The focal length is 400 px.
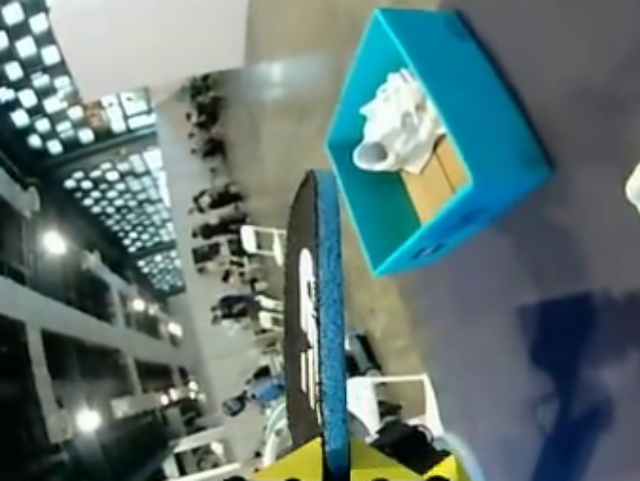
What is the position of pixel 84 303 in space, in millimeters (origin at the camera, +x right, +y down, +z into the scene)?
(-4663, 1099, 6808)

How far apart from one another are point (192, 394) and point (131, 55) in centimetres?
628.5

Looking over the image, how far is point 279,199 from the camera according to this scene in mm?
5582

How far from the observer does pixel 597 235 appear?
15.42 inches

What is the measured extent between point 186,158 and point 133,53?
2.557 m

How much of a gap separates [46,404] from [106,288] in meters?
2.849

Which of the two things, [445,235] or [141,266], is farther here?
[141,266]

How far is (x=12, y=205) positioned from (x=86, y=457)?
460.8cm

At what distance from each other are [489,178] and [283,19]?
4080 millimetres

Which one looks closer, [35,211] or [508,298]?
[508,298]

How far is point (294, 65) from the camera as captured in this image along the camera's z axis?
12.244 feet

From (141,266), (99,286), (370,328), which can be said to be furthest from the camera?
(141,266)

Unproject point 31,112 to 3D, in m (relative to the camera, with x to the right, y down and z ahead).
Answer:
(-5.057, -2.437, 5.426)

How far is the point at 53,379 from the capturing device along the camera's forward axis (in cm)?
533.2

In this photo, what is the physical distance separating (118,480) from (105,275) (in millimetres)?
4007

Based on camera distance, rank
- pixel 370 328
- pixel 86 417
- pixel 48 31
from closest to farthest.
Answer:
pixel 370 328 → pixel 48 31 → pixel 86 417

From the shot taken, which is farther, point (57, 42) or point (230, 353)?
point (230, 353)

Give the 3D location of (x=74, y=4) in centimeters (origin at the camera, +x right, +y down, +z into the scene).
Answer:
(-317.7, -319.2, 380.0)

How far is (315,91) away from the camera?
3402mm

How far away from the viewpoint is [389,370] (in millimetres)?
3342

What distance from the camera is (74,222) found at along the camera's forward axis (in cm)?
715.2

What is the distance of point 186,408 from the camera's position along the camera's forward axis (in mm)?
7187

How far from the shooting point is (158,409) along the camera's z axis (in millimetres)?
6979
